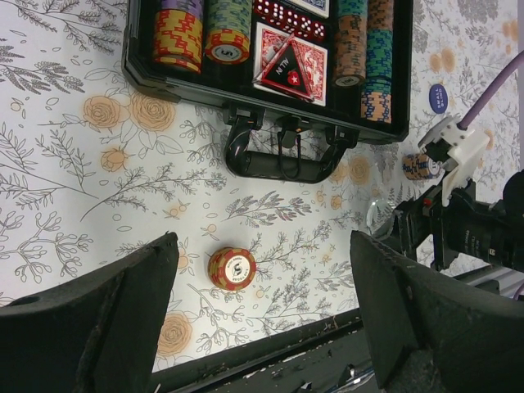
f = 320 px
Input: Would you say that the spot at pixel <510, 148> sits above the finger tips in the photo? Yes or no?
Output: Yes
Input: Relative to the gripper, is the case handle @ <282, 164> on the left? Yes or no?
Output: No
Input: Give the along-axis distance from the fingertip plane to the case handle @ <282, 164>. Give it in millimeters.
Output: 154
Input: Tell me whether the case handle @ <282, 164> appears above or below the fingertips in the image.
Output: Above
